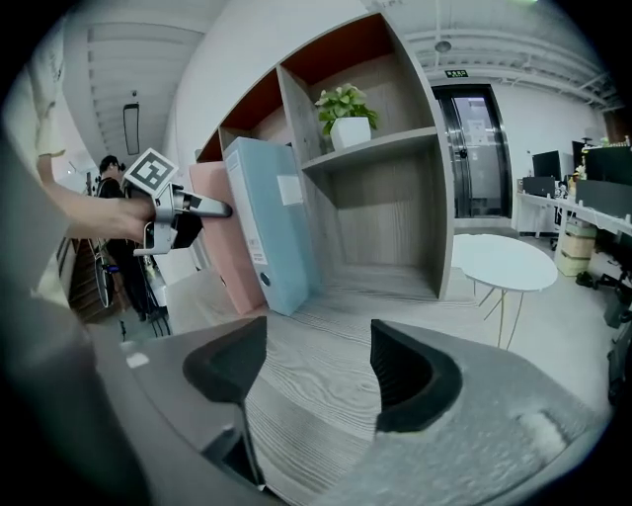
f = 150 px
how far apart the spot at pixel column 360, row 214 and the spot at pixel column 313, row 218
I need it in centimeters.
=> 14.4 cm or so.
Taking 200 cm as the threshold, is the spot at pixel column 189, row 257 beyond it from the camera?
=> Nope.
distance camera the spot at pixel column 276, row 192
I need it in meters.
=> The depth is 0.246 m.
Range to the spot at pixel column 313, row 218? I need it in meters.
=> Estimated at 0.318 m.
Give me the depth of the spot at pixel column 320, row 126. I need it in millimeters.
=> Somewhere near 341 mm.
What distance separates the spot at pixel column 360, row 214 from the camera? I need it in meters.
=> Somewhere near 0.384 m.
